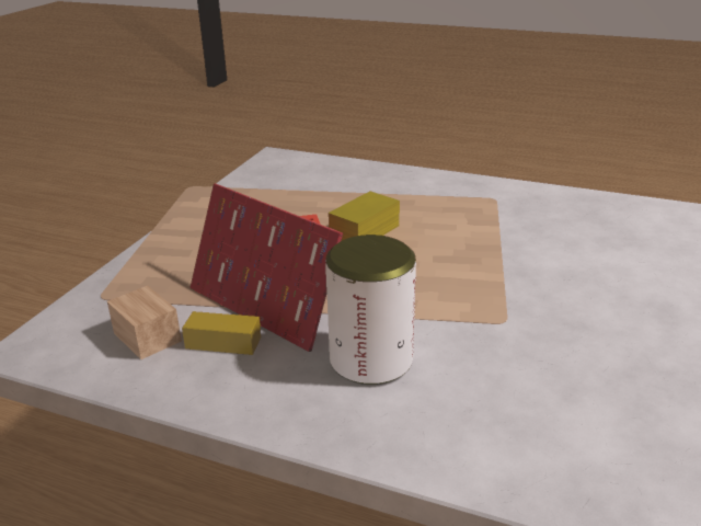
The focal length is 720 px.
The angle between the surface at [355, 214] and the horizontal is 0 deg.
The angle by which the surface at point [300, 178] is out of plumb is 90 deg.
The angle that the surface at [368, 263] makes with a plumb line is 90 deg.
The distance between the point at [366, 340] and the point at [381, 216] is 27.4 cm.
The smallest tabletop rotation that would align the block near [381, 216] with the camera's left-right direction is 50 deg.
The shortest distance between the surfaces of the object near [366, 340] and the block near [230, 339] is 7.0 cm.
